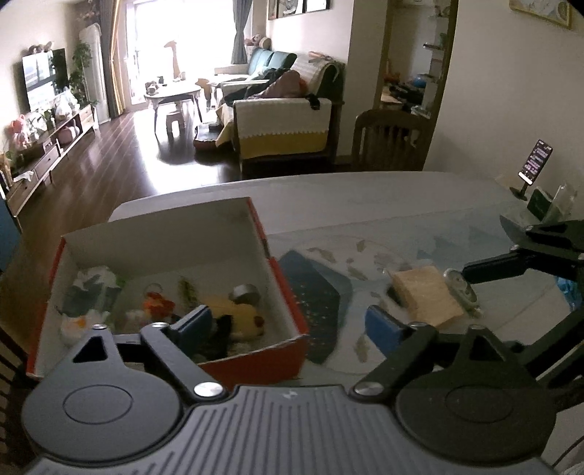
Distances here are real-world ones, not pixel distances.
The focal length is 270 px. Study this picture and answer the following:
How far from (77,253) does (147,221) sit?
0.408ft

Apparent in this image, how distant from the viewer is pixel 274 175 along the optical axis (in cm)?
204.8

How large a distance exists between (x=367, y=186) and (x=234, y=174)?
1.70 metres

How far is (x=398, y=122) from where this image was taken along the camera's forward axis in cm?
111.9

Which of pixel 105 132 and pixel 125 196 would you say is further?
pixel 105 132

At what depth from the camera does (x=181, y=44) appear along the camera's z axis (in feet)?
10.61

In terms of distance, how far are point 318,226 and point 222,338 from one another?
0.926 ft

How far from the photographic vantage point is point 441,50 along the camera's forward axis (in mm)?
2020

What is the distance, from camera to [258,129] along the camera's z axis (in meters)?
1.78

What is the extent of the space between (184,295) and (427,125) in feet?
4.31

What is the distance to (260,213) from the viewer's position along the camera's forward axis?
506 millimetres

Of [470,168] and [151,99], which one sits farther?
[151,99]

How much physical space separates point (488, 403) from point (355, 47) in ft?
7.31

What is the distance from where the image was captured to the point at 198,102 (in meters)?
2.81

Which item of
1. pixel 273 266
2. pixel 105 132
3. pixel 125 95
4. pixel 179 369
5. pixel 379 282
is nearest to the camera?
pixel 179 369

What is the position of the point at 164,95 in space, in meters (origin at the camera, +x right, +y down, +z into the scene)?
(-1.412, -1.683, 2.527)

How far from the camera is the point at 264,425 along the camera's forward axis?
1.77 inches

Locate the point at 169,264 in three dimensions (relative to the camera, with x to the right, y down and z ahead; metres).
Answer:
(-0.178, 0.029, 0.381)

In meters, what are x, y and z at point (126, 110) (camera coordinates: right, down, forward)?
(-2.784, -2.296, 3.671)

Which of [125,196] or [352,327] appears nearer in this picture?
[352,327]

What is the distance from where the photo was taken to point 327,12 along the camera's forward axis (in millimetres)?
1713

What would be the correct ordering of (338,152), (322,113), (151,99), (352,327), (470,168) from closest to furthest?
(352,327), (470,168), (322,113), (338,152), (151,99)

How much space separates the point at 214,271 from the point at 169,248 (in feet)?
0.25
